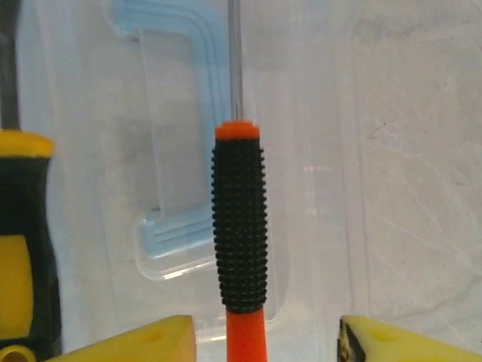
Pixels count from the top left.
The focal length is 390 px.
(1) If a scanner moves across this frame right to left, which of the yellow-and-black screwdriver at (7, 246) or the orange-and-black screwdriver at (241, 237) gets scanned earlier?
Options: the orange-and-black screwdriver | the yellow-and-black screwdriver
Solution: the orange-and-black screwdriver
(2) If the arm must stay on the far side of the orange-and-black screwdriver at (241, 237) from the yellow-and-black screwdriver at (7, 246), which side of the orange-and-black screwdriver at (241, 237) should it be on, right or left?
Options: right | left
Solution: right
